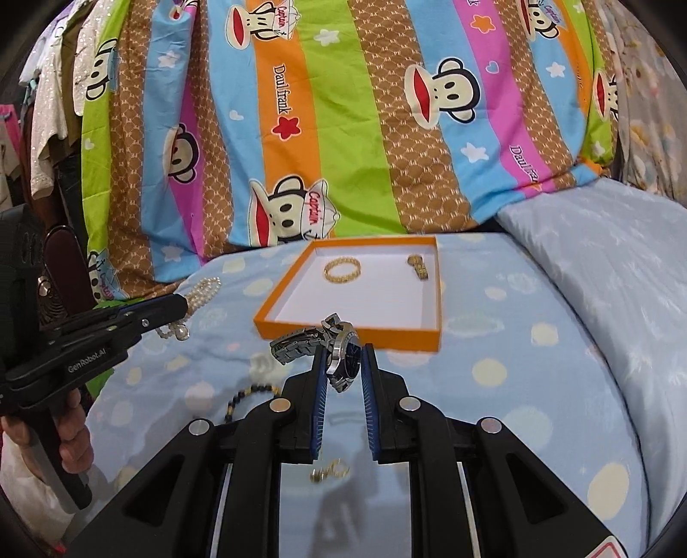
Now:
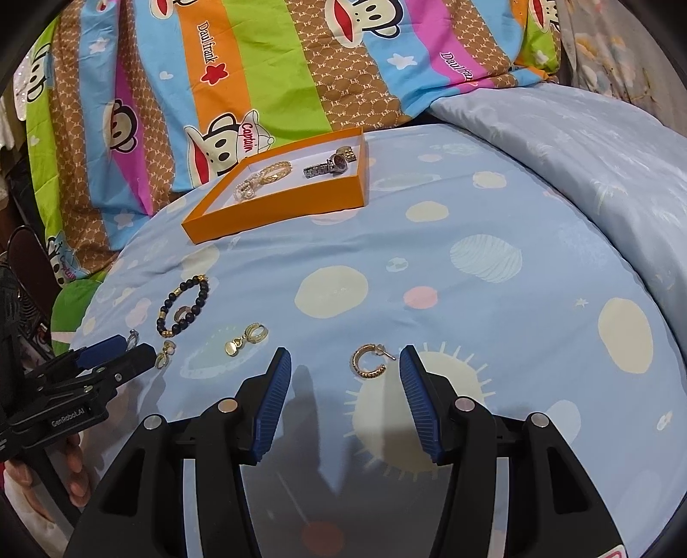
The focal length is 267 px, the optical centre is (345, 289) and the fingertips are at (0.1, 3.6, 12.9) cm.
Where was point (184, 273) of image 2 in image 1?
[253, 372]
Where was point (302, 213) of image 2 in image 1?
[379, 345]
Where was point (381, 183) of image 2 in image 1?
[451, 323]
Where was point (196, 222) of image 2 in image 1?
[269, 324]
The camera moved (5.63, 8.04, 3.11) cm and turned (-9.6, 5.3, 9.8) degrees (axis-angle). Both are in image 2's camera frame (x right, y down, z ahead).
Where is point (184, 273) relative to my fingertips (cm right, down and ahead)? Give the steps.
Same point in image 1: (253, 372)
Lens distortion: too large to triangulate
Estimated depth ≈ 24.0 cm
Right of the camera ≈ -16.7 cm
Down from the camera ≈ -1.6 cm
From the fingertips = (right, down, depth) - fingertips = (-16.7, -1.6, 24.0) - (0.1, 3.6, 12.9) = (-16.8, -5.2, 11.1) cm
Between the fingers? no
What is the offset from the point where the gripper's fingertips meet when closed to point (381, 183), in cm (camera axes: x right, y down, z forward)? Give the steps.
Same point in image 1: (451, 323)
Lens distortion: too large to triangulate
Estimated depth ≈ 25.6 cm
Right of the camera ≈ 3.7 cm
Down from the camera ≈ -10.8 cm
From the fingertips = (right, down, depth) - fingertips = (3.7, -10.8, 25.6) - (0.1, 3.6, 12.9) = (3.6, -14.4, 12.7) cm
Between the fingers? no
